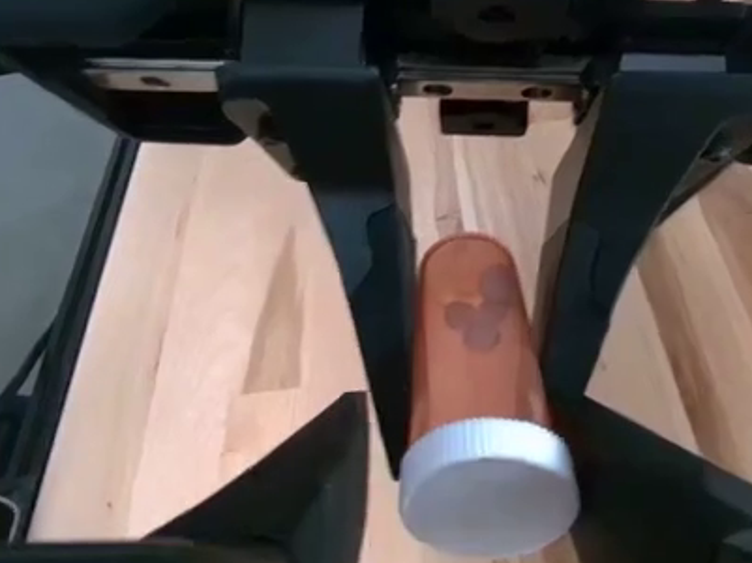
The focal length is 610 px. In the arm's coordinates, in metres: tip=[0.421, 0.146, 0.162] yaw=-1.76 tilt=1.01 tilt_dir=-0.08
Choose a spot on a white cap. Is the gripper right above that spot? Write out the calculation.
White cap: at (488, 488)
Where the gripper would land: (470, 414)
Offset right in the image ≈ 0.003 m
Offset up in the image ≈ -0.019 m
Image right, in the arm's axes = (cos(yaw), sin(yaw)) = (cos(-1.76), sin(-1.76)) = (-0.188, -0.982)
Image up, in the arm's axes = (-sin(yaw), cos(yaw)) = (0.982, -0.188)
Move = offset right × image right + offset up × image up = 0.003 × (-0.188, -0.982) + (-0.019) × (0.982, -0.188) = (-0.019, 0.001) m
New position = tip + move = (0.421, 0.146) + (-0.019, 0.001) = (0.402, 0.147) m
Distance to move = √((-0.019)² + 0.001²) = 0.019 m
Lined up (within 0.02 m)? 0.019 < 0.02, so yes
